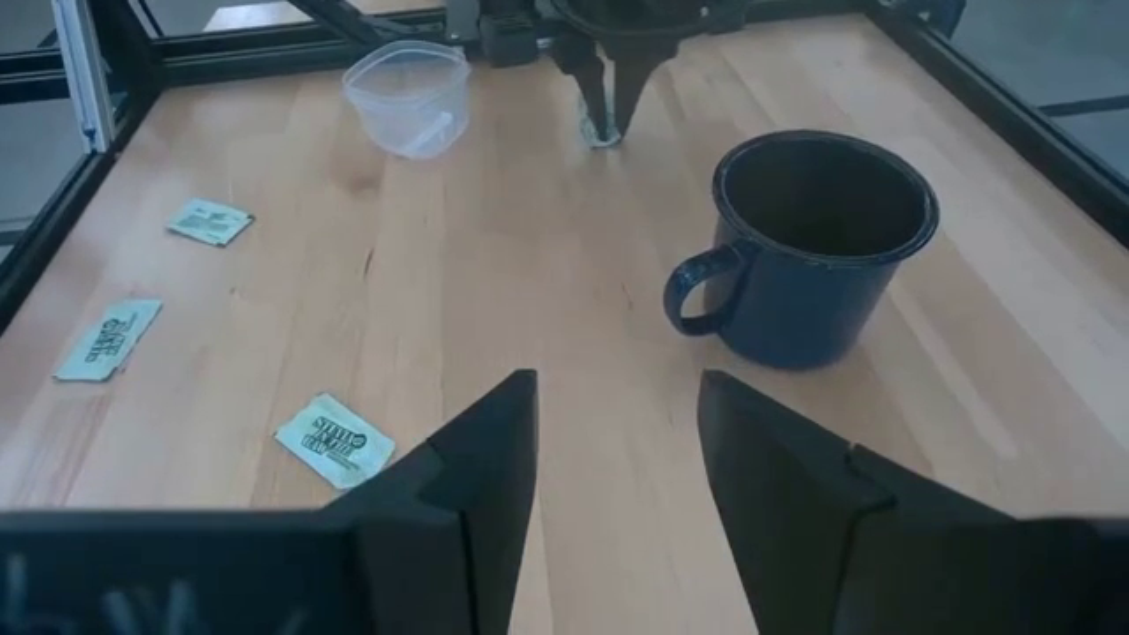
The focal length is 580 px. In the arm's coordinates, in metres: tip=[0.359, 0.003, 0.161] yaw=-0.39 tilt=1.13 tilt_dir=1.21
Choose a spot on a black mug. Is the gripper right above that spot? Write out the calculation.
Black mug: at (824, 201)
Where the gripper would land: below the picture
Offset right in the picture ≈ 0.129 m
Offset up in the picture ≈ 0.207 m
Picture right, in the arm's axes = (cos(yaw), sin(yaw)) = (cos(-0.39), sin(-0.39)) = (0.925, -0.380)
Picture up, in the arm's axes = (-sin(yaw), cos(yaw)) = (0.380, 0.925)
Move = offset right × picture right + offset up × picture up = 0.129 × (0.925, -0.380) + 0.207 × (0.380, 0.925) = (0.198, 0.142) m
New position = tip + move = (0.359, 0.003) + (0.198, 0.142) = (0.557, 0.145) m
Length of the move = √(0.198² + 0.142²) = 0.244 m
Lined up (within 0.02 m)? 0.244 ≥ 0.02, so no
